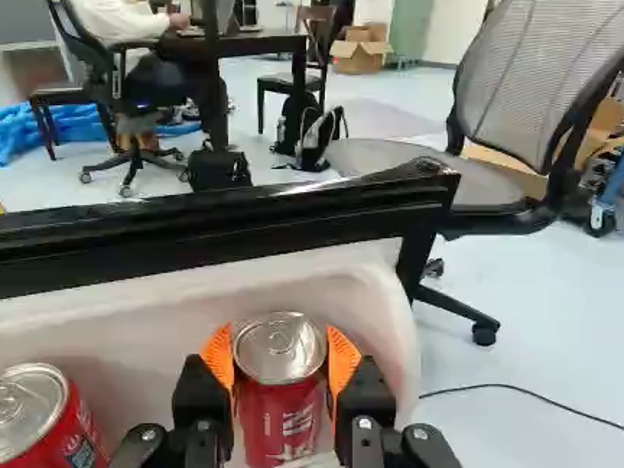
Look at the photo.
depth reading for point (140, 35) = 1.8 m
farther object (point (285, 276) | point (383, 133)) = point (383, 133)
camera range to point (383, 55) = 6.1 m
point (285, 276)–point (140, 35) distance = 2.0 m
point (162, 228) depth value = 0.2 m
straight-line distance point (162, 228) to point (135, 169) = 2.4 m
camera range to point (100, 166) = 2.3 m
